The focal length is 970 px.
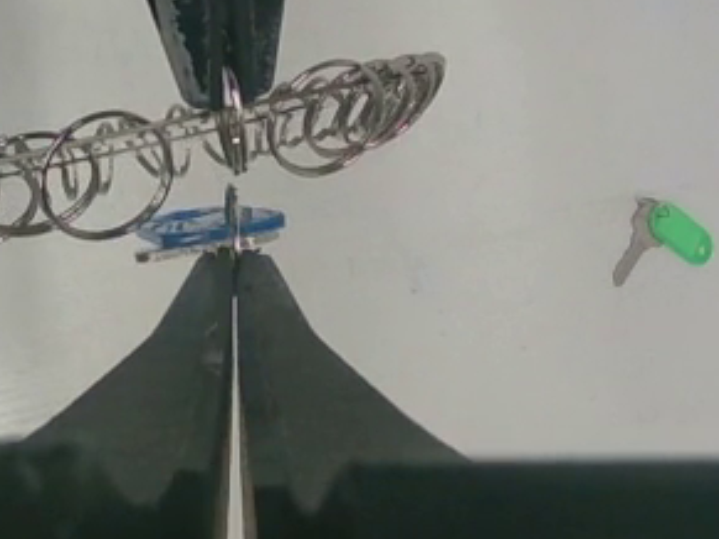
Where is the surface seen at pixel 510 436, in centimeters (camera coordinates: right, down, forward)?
(7.7, 8.6, 52.9)

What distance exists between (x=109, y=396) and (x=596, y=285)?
0.488 m

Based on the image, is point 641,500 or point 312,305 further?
point 312,305

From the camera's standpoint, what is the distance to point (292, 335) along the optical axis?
0.110 m

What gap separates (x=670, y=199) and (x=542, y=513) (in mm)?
571

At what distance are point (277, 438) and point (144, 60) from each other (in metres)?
0.388

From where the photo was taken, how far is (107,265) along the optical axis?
434 mm

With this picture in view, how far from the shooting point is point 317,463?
0.247 feet

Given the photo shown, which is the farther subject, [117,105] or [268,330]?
[117,105]

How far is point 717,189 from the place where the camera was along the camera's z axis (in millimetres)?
592

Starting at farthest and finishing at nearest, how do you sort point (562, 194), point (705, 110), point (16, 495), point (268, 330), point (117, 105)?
point (705, 110) → point (562, 194) → point (117, 105) → point (268, 330) → point (16, 495)

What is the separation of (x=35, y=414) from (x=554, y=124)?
313mm

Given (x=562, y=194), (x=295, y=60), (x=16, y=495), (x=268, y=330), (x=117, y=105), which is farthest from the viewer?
(x=562, y=194)

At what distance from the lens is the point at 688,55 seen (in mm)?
583

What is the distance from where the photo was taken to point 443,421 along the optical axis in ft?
1.679

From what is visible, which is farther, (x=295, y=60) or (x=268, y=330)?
(x=295, y=60)

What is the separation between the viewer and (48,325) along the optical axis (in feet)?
1.387

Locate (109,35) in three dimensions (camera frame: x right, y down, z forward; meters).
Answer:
(-0.116, -0.109, 0.433)

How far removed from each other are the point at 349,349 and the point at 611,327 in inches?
6.28

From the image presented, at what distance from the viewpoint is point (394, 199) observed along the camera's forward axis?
1.635 feet

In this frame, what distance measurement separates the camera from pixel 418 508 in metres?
0.034

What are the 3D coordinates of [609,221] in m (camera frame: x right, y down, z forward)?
(0.137, -0.028, 0.557)

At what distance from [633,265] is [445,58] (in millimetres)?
161
